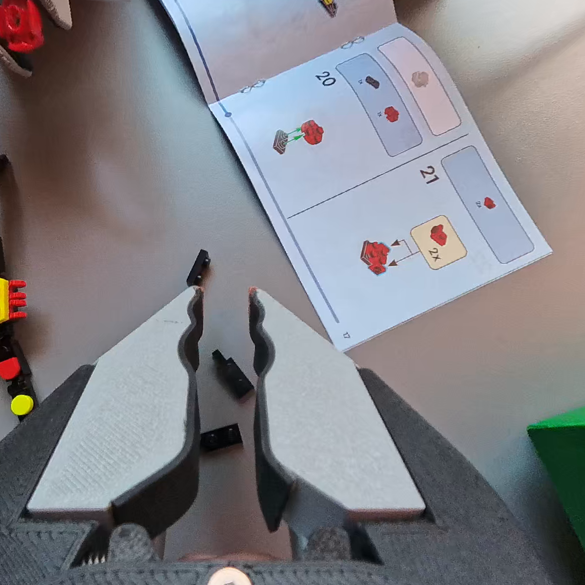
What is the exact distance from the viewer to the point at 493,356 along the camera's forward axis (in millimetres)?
174

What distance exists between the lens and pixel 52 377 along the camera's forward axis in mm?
147

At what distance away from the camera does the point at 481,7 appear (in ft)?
0.74

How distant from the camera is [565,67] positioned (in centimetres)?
22.0

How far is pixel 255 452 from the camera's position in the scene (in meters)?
0.08

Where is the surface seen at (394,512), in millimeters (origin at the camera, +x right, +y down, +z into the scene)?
(16, 37, 64)

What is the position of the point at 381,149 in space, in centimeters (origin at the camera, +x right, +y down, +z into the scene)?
(3.7, -6.3, 19.2)

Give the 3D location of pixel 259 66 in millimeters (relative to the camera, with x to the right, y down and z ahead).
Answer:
(-19, -108, 197)

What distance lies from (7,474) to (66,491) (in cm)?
1.2

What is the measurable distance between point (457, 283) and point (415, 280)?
0.70 inches

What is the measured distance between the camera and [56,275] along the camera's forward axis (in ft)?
0.52

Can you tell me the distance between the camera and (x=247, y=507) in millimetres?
144

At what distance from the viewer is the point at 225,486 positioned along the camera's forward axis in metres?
0.14

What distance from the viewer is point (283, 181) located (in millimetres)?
183
